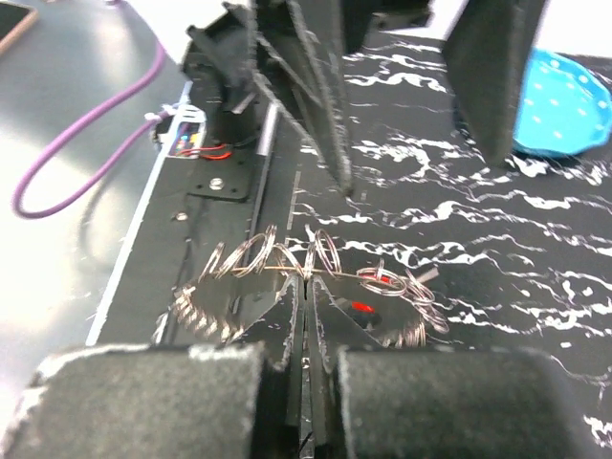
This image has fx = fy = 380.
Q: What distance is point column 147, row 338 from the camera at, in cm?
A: 35.4
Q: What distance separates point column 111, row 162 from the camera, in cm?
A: 44.5
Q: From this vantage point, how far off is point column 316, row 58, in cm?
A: 13.4
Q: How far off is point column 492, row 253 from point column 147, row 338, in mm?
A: 368
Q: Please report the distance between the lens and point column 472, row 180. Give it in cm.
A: 45.5
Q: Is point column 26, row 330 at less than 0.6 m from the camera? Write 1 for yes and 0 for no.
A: 1
